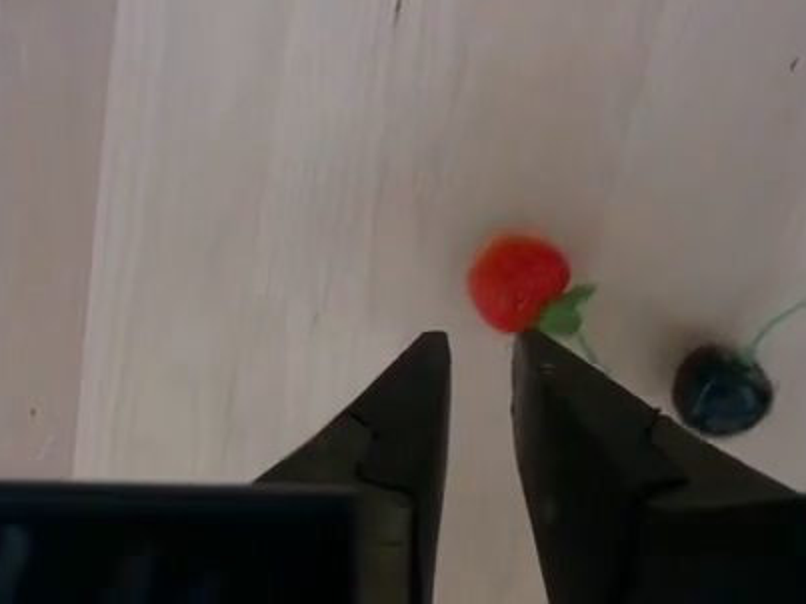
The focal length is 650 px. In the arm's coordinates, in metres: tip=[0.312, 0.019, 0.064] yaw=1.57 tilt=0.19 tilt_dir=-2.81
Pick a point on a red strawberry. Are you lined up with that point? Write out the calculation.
Red strawberry: pixel (519, 285)
Where the gripper would land: (472, 283)
Error right in the image ≈ 0.012 m
Error up in the image ≈ 0.001 m
Image right, in the arm's axes = (cos(yaw), sin(yaw)) = (cos(1.57), sin(1.57)) = (0.001, 1.000)
Image up, in the arm's axes = (-sin(yaw), cos(yaw)) = (-1.000, 0.001)
Move = error right * image right + error up * image up = 0.012 * (0.001, 1.000) + 0.001 * (-1.000, 0.001) = (-0.001, 0.012) m
Target = tip + move = (0.312, 0.019) + (-0.001, 0.012) = (0.311, 0.031) m
Length of the move = sqrt((-0.001)^2 + 0.012^2) = 0.012 m
Lined up (within 0.02 m)? 0.012 < 0.02, so yes
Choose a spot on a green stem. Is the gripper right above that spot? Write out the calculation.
Green stem: pixel (805, 307)
Where the gripper would land: (472, 283)
Error right in the image ≈ 0.091 m
Error up in the image ≈ -0.007 m
Image right, in the arm's axes = (cos(yaw), sin(yaw)) = (cos(1.57), sin(1.57)) = (0.001, 1.000)
Image up, in the arm's axes = (-sin(yaw), cos(yaw)) = (-1.000, 0.001)
Move = error right * image right + error up * image up = 0.091 * (0.001, 1.000) + (-0.007) * (-1.000, 0.001) = (0.007, 0.091) m
Target = tip + move = (0.312, 0.019) + (0.007, 0.091) = (0.319, 0.110) m
Length of the move = sqrt(0.007^2 + 0.091^2) = 0.091 m
Lined up (within 0.02 m)? 0.091 >= 0.02, so no
